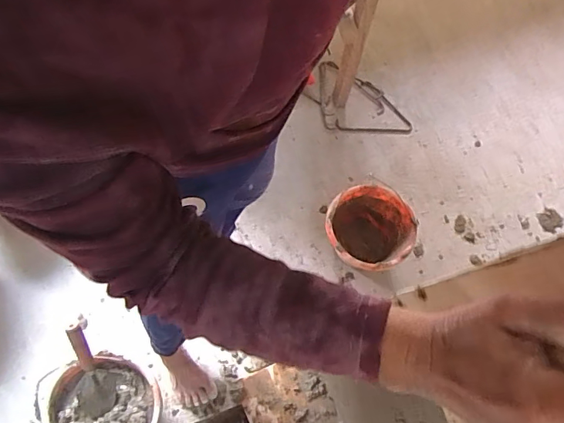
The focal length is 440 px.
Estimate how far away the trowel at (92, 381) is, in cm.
98.9
